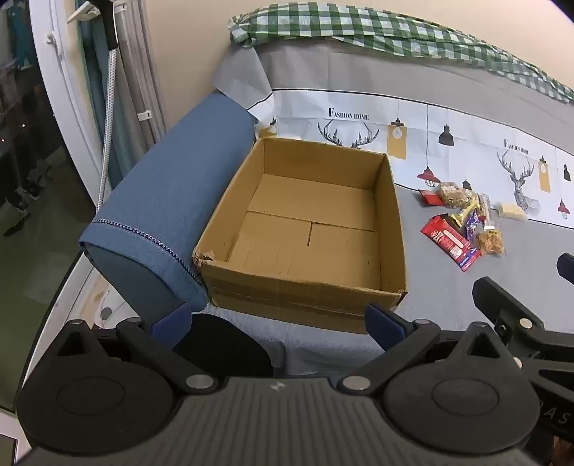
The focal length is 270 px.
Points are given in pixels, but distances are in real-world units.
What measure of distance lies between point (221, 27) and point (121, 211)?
2.683 feet

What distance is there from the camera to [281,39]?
1.981ft

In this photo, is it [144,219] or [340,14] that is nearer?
[144,219]

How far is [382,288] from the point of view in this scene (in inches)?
15.50

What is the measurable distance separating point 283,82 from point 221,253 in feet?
1.83

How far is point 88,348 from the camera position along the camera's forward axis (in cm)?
6.5

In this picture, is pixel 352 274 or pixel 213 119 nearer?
pixel 352 274

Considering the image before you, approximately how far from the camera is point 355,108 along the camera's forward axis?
2.319 feet

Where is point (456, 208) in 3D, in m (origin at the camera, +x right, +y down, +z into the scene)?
(0.465, -0.084, 0.591)

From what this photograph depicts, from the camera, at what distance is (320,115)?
2.373ft

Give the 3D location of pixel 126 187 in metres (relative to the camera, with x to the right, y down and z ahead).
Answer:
(-0.252, -0.086, 0.381)

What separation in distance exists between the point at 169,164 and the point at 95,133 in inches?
30.21

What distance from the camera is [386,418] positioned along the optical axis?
4.5cm

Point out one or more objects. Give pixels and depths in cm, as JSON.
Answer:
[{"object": "grey bed sheet", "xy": [448, 305], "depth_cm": 41.5}]

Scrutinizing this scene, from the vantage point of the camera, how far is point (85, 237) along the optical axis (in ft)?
1.03

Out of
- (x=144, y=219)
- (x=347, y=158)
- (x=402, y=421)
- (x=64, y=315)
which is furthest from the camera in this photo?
(x=64, y=315)

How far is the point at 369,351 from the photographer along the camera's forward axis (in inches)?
14.94

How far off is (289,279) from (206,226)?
175mm
